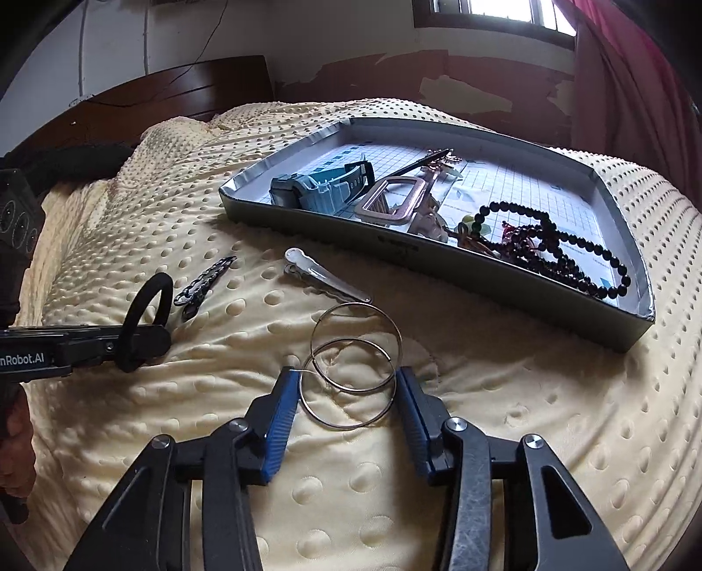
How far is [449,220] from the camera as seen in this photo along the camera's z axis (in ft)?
0.595

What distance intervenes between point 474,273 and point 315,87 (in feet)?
4.708

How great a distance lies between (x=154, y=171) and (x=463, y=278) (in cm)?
65.8

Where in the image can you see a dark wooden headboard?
(176, 92)

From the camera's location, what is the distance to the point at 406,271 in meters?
0.151

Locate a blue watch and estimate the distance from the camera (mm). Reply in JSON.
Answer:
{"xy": [320, 187], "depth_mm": 166}

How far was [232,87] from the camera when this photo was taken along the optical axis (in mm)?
928

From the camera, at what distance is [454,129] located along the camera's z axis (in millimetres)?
266

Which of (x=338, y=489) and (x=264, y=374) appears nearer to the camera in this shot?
(x=338, y=489)

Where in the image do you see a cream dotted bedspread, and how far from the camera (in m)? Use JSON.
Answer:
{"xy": [515, 402], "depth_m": 0.091}

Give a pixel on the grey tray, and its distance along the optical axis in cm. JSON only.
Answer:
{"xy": [421, 259], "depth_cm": 14.0}

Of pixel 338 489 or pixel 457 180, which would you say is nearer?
pixel 338 489

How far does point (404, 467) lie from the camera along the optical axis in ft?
0.273

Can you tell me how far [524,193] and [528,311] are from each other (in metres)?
0.157

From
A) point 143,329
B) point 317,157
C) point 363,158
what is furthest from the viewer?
point 317,157

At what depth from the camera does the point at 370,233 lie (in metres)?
0.144

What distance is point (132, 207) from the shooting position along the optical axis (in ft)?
0.860

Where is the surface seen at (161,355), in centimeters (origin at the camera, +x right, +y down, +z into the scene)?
(-10.2, 2.7, 12.2)

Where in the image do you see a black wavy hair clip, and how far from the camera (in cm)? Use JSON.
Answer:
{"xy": [204, 281], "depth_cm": 14.9}

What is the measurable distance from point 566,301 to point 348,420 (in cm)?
11.8

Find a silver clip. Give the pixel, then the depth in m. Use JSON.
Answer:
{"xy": [325, 277], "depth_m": 0.147}

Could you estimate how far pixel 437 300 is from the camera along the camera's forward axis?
13.6 centimetres

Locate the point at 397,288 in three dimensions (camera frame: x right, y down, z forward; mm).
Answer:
(27, -9, 144)
